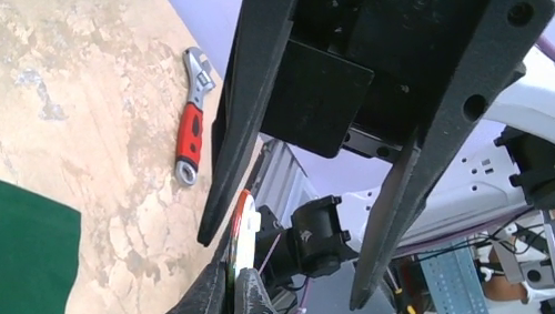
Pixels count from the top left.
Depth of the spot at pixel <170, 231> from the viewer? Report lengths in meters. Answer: About 0.54 m.
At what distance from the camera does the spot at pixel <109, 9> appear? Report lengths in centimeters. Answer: Close to 61 cm.
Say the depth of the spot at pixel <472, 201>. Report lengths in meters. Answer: That's 0.51 m.
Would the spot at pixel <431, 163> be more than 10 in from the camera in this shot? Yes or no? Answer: No.
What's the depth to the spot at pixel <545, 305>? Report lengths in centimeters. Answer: Around 289 cm.
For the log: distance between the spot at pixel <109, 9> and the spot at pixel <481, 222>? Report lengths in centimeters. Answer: They're about 70 cm apart.
